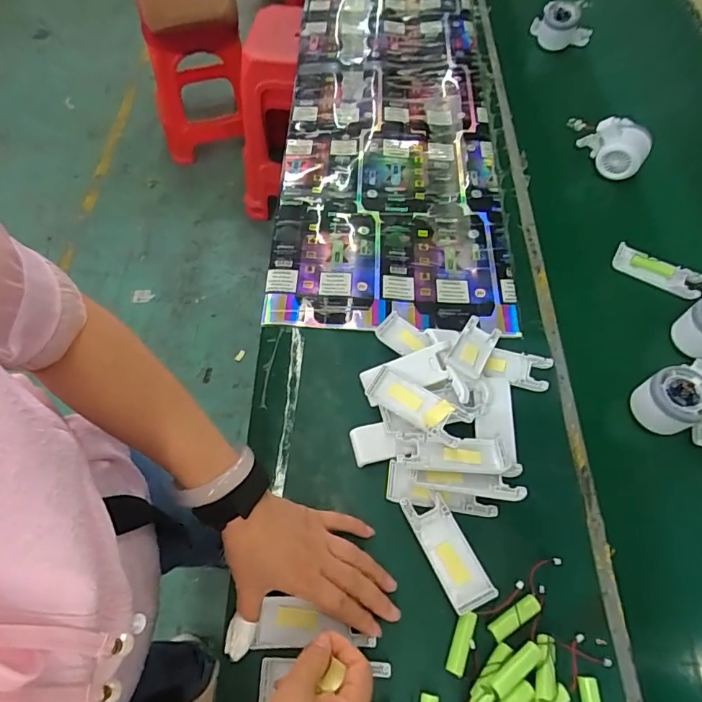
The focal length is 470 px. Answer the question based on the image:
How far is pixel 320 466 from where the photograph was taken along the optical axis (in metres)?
0.491

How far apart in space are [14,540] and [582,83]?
3.912ft

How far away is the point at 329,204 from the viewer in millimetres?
676

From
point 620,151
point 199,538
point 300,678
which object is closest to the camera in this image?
point 300,678

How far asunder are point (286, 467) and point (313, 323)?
6.96 inches

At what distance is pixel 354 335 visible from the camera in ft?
1.870

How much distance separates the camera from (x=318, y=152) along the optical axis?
28.78 inches

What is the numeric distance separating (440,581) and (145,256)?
1.571 m

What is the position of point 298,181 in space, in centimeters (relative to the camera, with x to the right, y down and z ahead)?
(-7.9, -25.3, 70.1)

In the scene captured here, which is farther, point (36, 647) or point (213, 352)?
point (213, 352)

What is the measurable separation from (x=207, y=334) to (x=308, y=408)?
101.8 centimetres

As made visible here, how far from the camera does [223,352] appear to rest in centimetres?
141.5

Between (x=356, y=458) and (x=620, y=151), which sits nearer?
(x=356, y=458)

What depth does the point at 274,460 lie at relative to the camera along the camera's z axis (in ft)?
1.579

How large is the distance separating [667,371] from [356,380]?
1.059 ft

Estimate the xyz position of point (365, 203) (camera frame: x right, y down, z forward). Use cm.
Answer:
(2.1, -21.3, 68.2)

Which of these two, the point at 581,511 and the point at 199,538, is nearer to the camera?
the point at 581,511

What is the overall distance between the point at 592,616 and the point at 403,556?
169 mm

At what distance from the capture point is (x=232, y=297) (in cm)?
147.5

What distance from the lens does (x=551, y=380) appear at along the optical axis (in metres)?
0.529

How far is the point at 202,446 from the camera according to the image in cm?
37.9

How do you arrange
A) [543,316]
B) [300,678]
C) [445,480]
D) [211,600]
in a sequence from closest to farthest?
[300,678] → [445,480] → [543,316] → [211,600]

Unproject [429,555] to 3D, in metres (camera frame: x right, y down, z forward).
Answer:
(0.073, 0.190, 0.450)
